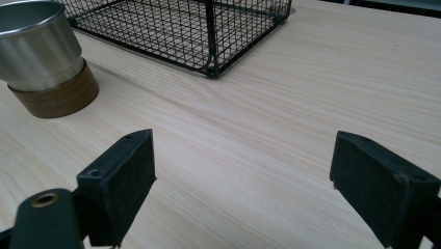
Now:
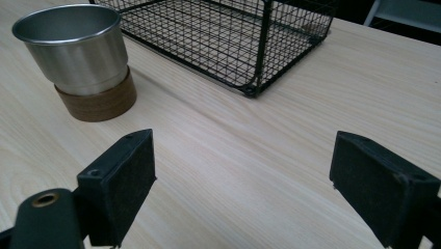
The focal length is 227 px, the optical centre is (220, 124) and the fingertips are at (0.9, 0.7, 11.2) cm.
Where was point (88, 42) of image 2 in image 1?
[31, 33]
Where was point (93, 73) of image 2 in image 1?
[43, 65]
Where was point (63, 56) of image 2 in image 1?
[7, 49]
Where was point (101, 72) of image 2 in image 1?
[52, 63]
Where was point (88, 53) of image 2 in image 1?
[33, 44]
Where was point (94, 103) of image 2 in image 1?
[50, 97]
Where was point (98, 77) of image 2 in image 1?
[49, 69]
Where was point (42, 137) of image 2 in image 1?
[0, 138]
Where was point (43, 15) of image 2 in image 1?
out of view
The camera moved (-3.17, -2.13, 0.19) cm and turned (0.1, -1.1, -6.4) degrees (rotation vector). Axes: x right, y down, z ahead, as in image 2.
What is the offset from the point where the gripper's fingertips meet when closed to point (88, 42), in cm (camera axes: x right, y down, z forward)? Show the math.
Same point in image 1: (31, 33)
Lens distortion: small
Without the rotation = (31, 33) rotated by (-0.1, 1.1, 6.4) degrees = (49, 15)
Shift in x = 49 - 88 = -39 px
Pixels from centre = 49 - 220 = -171 px
Depth = (focal length * move right - pixels from centre * move ahead) / shift = (227 * (-3.17) - (-171) * 0.19) / (-39) = (-719.59 - (-32.49)) / (-39) = -687.1 / (-39) = 17.6 cm
Right of the camera = (x - centre x) * depth / focal length = (88 - 220) * 17.6 / 227 = -10.2 cm
Down from the camera = (y - centre y) * depth / focal length = (42 - 124) * 17.6 / 227 = -6.4 cm
From the fingertips = (right, down, depth) - fingertips = (-10.2, -6.4, 17.6) - (0.9, 0.7, 11.2) = (-11.1, -7.1, 6.4) cm
Is that point where the fingertips would close? no
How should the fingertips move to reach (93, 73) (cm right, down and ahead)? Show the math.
Same point in image 1: (43, 65)
Lens distortion: small
Without the rotation = (43, 65) rotated by (-0.1, 1.1, 6.4) degrees = (57, 47)
Shift in x = 57 - 93 = -36 px
Pixels from centre = 57 - 220 = -163 px
Depth = (focal length * move right - pixels from centre * move ahead) / shift = (227 * (-3.17) - (-163) * 0.19) / (-36) = (-719.59 - (-30.97)) / (-36) = -688.62 / (-36) = 19.1 cm
Right of the camera ~ -10.8 cm
Down from the camera ~ -4.4 cm
From the fingertips = (right, down, depth) - fingertips = (-10.8, -4.4, 19.1) - (0.9, 0.7, 11.2) = (-11.7, -5.1, 7.9) cm
Is that point where the fingertips would close? no
